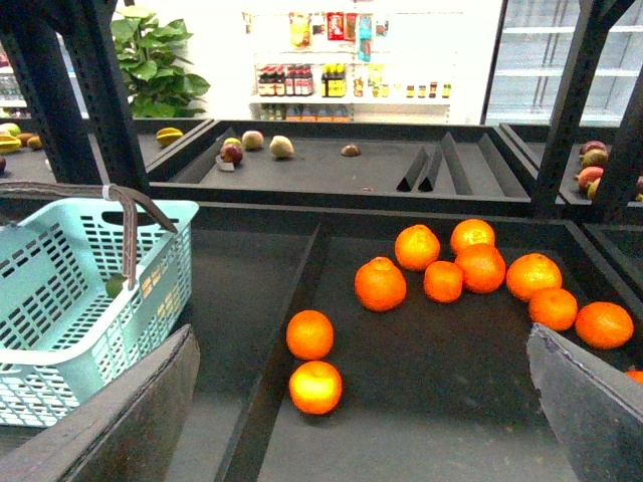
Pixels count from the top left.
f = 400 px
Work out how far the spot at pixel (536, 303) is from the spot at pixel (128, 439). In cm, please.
Roughly 74.7 cm

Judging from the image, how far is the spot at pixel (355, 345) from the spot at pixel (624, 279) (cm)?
Roughly 51.8 cm

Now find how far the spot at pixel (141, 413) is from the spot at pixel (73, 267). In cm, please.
Roughly 81.7 cm

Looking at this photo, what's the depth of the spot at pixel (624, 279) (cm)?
Roughly 73.5 cm

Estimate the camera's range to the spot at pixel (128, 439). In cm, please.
Roughly 7.2 cm

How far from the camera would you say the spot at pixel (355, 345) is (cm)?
Roughly 69.0 cm

